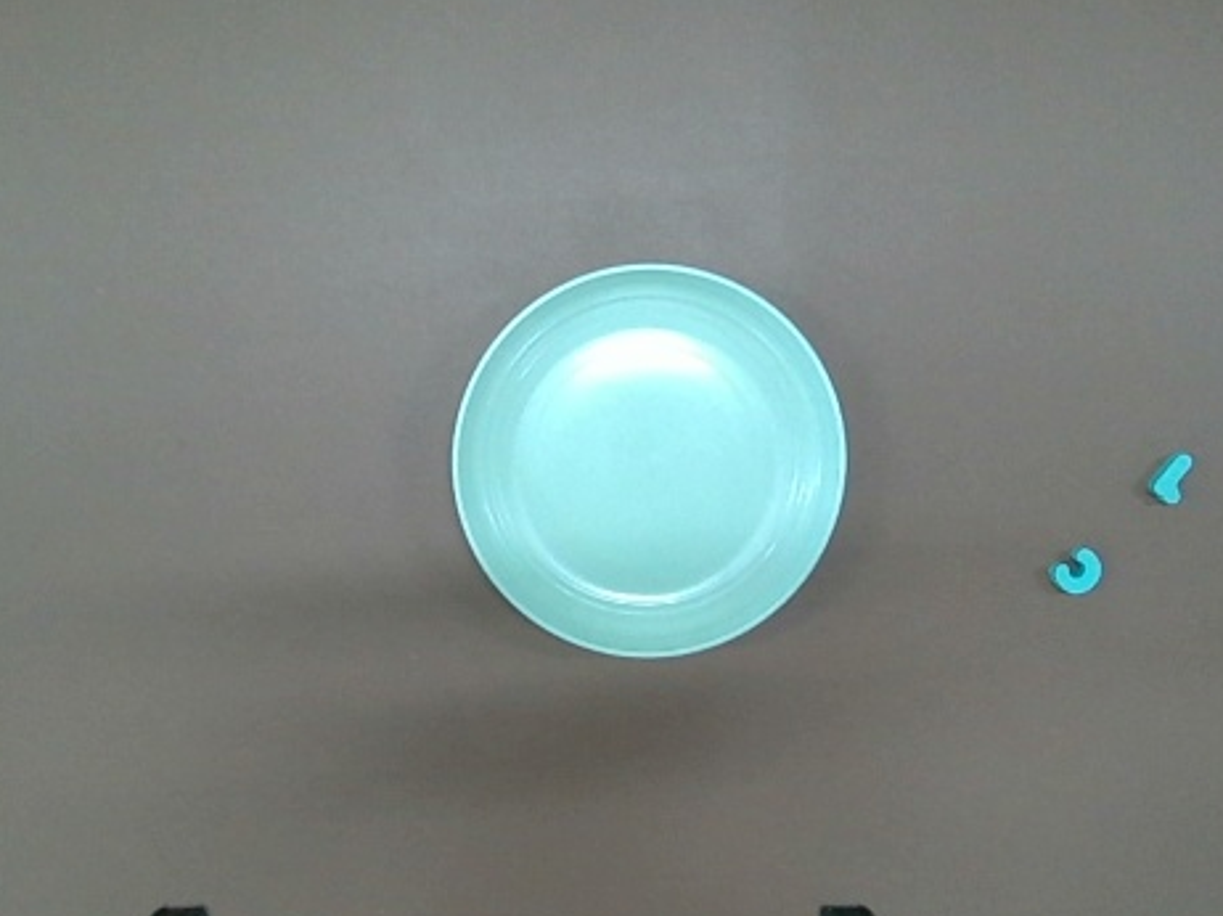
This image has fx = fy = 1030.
The span of the blue plate near (x=647, y=451) from edge to edge is 19.6 cm.
